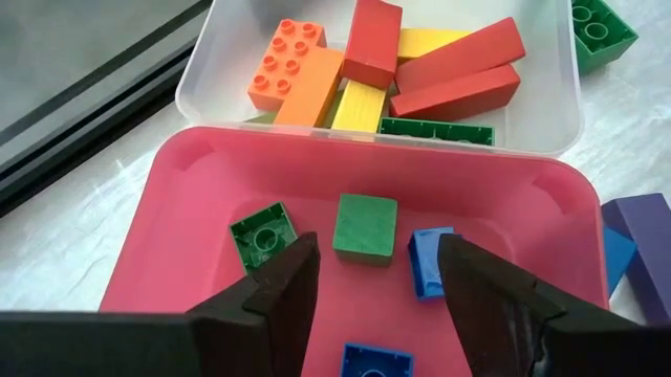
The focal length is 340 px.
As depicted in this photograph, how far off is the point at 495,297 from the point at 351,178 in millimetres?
114

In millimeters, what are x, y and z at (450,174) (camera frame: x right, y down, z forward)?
(52, -9, 157)

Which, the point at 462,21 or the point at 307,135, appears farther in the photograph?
the point at 462,21

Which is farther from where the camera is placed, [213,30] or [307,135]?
[213,30]

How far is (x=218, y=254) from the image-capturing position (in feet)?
0.67

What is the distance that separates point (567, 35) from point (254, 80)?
0.17m

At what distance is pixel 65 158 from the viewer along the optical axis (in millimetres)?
233

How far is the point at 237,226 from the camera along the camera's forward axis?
18.5cm

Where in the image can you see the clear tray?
(210, 63)

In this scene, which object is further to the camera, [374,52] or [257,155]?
[374,52]

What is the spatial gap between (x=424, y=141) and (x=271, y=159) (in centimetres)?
7.7

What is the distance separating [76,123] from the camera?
0.23m

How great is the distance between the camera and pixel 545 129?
0.553 feet

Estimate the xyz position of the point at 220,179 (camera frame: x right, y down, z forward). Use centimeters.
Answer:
(-6.7, -0.8, 19.2)

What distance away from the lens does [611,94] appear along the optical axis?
0.22 m

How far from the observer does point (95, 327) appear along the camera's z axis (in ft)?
0.12

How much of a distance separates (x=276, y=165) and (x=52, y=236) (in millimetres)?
166

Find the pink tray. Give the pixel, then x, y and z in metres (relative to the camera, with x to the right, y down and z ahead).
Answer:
[189,209], at (-0.078, 0.009, 0.178)

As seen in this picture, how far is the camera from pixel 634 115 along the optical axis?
211 millimetres
